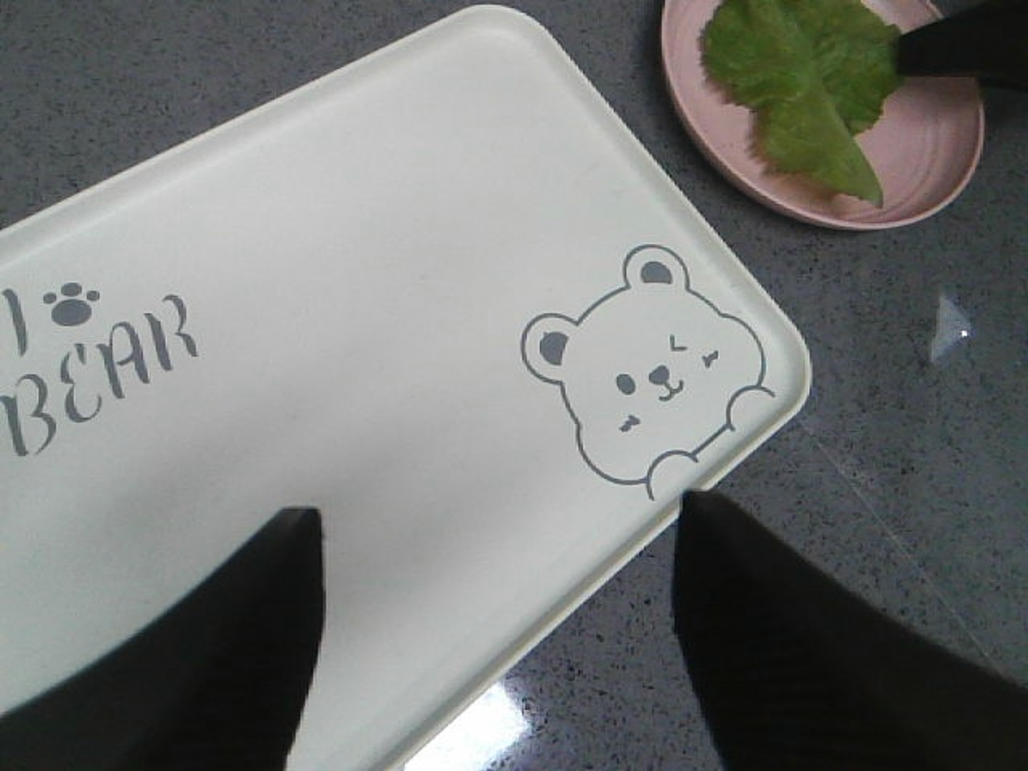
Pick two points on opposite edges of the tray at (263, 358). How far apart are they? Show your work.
Actual size ≈ 27.0 cm
Opposite edges: (113, 179), (515, 659)
Size in the image = √((515 - 113)² + (659 - 179)²) = 626 px
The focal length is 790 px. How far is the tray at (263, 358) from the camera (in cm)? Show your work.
Distance from the camera = focal length · actual size / size in the image = 790 · 27.0 / 626 = 34.1 cm
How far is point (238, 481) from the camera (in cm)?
32.8
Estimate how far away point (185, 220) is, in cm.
35.8
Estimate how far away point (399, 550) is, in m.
0.332
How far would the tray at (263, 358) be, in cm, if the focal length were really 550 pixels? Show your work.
Distance from the camera = focal length · actual size / size in the image = 550 · 27.0 / 626 = 23.7 cm
